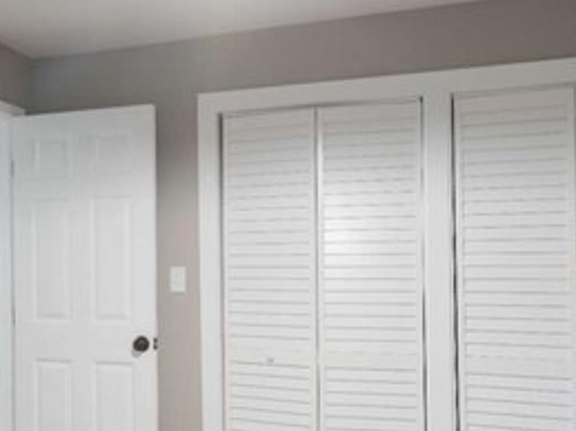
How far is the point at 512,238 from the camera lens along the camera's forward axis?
9.44 feet

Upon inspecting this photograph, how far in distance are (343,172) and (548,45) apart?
0.96 metres

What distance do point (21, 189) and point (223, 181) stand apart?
1037 mm

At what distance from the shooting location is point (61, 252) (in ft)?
10.3

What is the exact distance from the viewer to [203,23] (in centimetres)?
307

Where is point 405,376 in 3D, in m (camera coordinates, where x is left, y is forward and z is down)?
(-0.50, 2.95, 0.71)

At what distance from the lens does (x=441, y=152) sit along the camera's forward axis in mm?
2949

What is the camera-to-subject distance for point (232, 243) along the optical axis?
10.4 ft

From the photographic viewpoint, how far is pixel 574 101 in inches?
112

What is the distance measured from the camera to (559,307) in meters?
2.83

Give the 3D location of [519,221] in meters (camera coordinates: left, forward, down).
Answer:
(-0.94, 2.88, 0.03)

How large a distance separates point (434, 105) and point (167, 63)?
129cm

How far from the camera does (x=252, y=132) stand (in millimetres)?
3155

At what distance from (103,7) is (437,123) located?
4.98 feet

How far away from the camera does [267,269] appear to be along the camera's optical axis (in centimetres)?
311

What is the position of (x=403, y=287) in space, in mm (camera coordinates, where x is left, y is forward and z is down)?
(-490, 2968, 322)

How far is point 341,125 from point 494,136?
642 mm

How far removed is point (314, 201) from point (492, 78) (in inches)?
35.2
